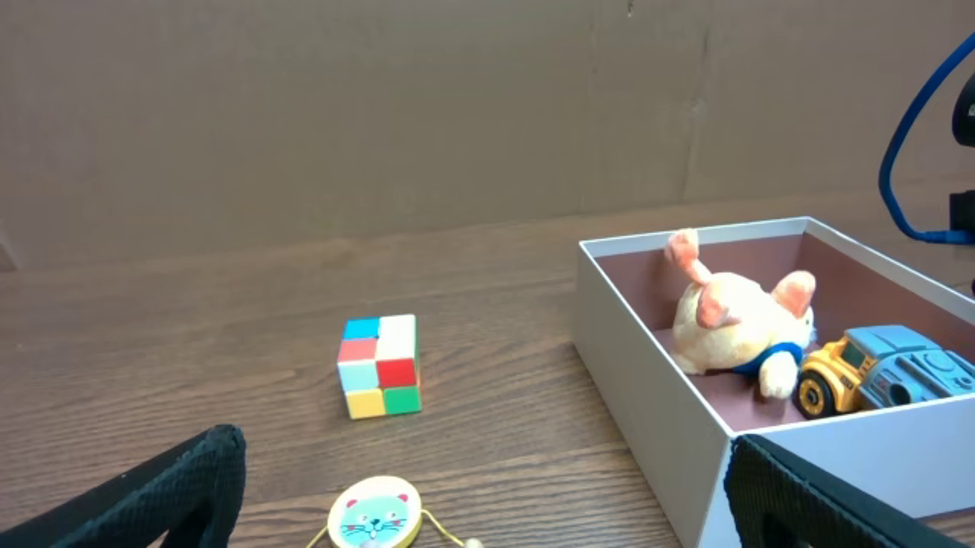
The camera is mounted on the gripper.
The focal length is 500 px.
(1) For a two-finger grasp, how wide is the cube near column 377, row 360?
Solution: around 2.0 inches
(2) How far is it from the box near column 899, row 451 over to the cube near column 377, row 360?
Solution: around 10.8 inches
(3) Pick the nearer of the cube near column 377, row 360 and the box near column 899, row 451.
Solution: the box
